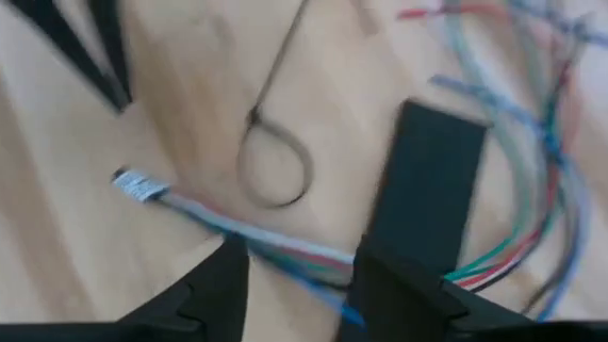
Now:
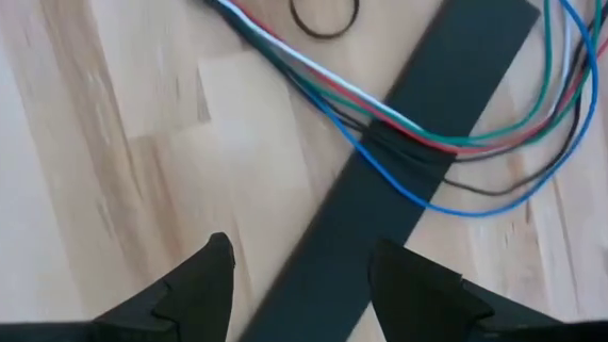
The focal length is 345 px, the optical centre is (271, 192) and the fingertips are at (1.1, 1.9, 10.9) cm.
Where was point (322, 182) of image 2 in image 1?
out of view
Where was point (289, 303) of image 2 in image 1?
out of view
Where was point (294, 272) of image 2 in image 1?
out of view
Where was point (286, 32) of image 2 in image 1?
[247, 211]
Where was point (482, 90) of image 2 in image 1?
[458, 209]
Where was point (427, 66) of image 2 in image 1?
[393, 206]
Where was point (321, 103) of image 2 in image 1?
[294, 274]
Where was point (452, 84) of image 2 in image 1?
[424, 217]
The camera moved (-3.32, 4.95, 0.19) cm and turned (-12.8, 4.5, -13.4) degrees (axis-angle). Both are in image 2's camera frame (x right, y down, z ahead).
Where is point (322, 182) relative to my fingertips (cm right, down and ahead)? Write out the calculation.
Same point in image 1: out of view, so can't triangulate
Depth by eye ≈ 18.9 cm
Right of the camera = (x - centre x) · depth / focal length = (322 - 271) · 18.9 / 345 = 2.8 cm
Down from the camera = (y - centre y) · depth / focal length = (182 - 192) · 18.9 / 345 = -0.5 cm
From the fingertips = (right, down, depth) - fingertips = (2.8, -0.5, 18.9) - (1.1, 1.9, 10.9) = (1.7, -2.4, 8.0) cm
Between the fingers? no
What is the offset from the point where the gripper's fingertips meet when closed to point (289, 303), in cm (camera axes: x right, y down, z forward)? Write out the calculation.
Same point in image 1: out of view, so can't triangulate
Depth by eye ≈ 18.8 cm
Right of the camera = (x - centre x) · depth / focal length = (289 - 271) · 18.8 / 345 = 1.0 cm
Down from the camera = (y - centre y) · depth / focal length = (303 - 192) · 18.8 / 345 = 6.0 cm
From the fingertips = (right, down, depth) - fingertips = (1.0, 6.0, 18.8) - (1.1, 1.9, 10.9) = (-0.1, 4.1, 7.9) cm
Between the fingers? no
